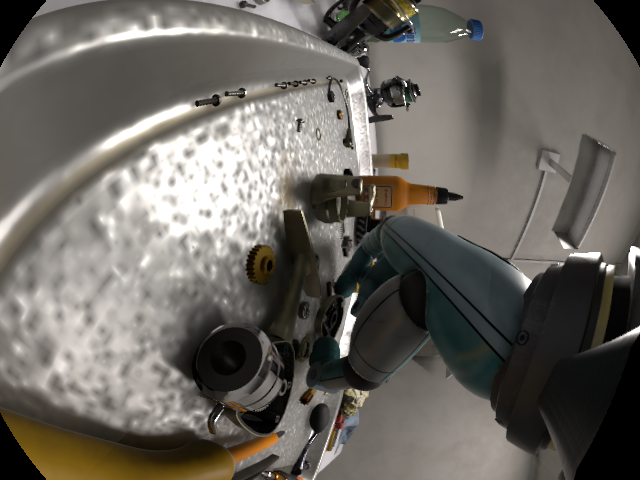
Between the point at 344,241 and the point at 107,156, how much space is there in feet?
0.718

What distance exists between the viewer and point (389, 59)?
45.9cm

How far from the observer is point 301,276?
109 millimetres

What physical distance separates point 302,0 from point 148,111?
0.503 ft

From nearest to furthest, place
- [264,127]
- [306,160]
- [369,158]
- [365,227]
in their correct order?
[264,127] → [306,160] → [365,227] → [369,158]

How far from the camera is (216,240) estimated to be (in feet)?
0.221

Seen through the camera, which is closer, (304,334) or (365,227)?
(304,334)

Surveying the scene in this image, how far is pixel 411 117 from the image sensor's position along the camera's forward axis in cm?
56.0

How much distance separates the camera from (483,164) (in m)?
0.564

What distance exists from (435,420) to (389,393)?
48.1cm

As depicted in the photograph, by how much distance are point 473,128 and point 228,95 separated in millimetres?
740

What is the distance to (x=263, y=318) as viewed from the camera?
0.097 metres

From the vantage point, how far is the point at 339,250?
22.7 centimetres

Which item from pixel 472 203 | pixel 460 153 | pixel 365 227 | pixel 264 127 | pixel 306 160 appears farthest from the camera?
pixel 472 203

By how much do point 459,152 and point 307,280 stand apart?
0.714 metres

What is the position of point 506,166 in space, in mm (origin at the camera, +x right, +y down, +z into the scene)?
(640, -252, 530)

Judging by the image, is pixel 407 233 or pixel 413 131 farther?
pixel 413 131

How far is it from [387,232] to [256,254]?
0.249ft

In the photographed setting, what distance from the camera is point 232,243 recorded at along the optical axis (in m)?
0.075

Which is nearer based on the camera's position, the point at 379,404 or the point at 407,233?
the point at 407,233

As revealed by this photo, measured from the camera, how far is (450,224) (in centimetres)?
75.9

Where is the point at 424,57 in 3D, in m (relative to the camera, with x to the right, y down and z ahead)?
(0.297, -0.519, 0.420)

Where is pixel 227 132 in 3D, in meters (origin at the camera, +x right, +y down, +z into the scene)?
(-0.033, -0.038, 0.066)
